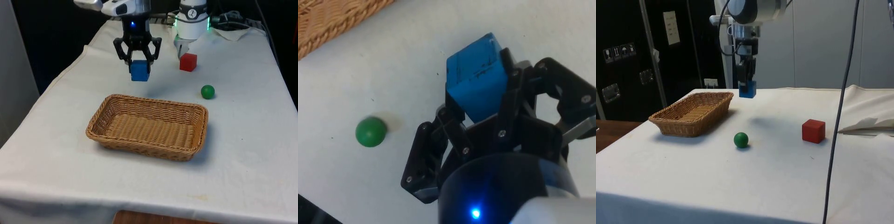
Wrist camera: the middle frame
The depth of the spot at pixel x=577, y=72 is 35.9 cm.
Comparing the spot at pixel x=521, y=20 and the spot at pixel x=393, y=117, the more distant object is the spot at pixel x=393, y=117.
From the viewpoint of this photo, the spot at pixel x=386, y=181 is 52.4 cm away.
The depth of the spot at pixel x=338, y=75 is 38.6 cm.
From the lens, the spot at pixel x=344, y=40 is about 35.3 cm away.
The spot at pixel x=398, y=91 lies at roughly 39.7 cm from the camera.
